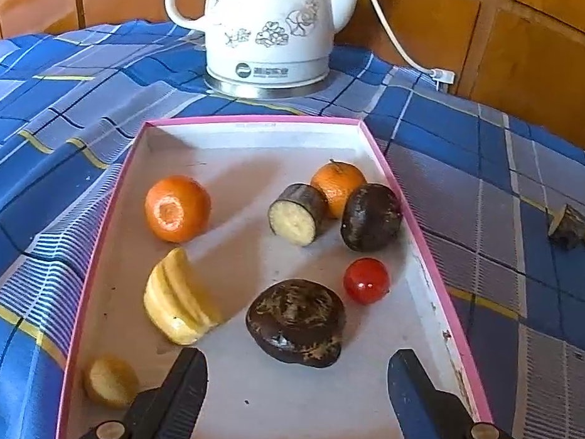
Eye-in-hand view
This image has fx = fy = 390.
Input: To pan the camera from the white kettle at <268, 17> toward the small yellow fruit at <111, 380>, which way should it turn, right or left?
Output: left
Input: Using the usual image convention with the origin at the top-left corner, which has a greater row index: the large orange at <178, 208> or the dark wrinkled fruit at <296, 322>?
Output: the dark wrinkled fruit
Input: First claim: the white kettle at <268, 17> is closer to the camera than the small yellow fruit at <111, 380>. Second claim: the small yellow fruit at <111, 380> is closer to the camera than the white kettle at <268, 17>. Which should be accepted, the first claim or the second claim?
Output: the second claim
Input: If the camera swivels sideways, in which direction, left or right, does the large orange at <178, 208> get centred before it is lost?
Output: left
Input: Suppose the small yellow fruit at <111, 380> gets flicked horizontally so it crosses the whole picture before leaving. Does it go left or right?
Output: right
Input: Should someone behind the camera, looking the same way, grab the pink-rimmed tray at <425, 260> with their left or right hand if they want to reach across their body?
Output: left
